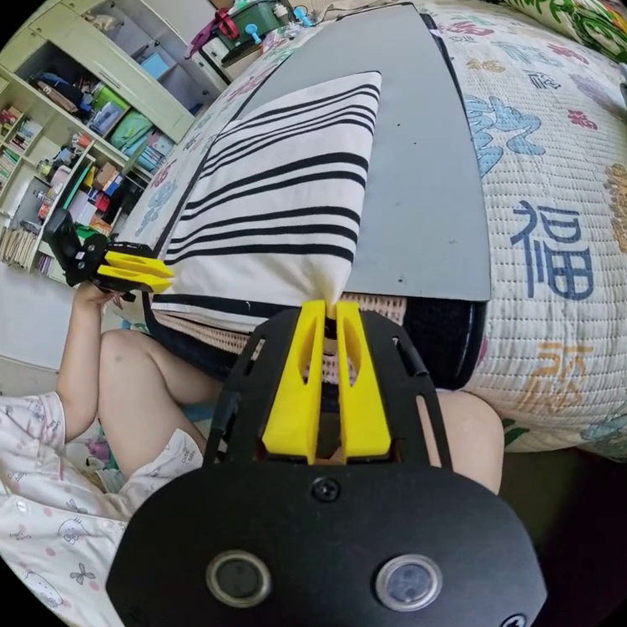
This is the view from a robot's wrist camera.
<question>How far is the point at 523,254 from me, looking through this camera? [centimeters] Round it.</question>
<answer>17</answer>
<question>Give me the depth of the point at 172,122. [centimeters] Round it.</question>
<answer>224</answer>
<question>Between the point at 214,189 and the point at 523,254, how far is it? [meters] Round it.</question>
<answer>0.49</answer>
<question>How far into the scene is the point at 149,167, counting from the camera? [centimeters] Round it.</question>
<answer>236</answer>
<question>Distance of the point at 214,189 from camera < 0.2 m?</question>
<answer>No</answer>
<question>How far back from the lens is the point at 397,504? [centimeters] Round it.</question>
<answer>4</answer>
